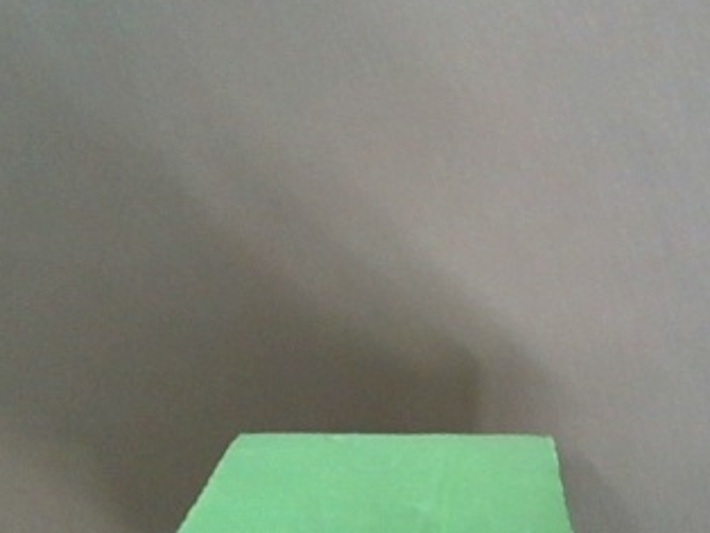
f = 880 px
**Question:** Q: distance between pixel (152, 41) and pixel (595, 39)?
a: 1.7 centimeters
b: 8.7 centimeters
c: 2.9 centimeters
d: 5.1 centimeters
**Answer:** b: 8.7 centimeters

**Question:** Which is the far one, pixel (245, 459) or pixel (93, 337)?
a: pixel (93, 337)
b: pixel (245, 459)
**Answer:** a: pixel (93, 337)

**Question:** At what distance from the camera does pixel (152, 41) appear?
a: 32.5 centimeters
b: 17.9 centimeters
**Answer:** b: 17.9 centimeters

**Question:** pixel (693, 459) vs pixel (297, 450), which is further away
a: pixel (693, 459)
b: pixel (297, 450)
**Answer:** a: pixel (693, 459)

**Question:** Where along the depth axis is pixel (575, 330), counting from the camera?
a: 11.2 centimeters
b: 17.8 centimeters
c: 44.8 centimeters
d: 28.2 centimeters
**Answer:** b: 17.8 centimeters

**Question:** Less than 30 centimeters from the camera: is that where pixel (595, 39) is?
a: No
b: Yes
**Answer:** b: Yes

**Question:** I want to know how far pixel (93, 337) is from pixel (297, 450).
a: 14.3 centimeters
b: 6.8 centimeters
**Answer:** b: 6.8 centimeters

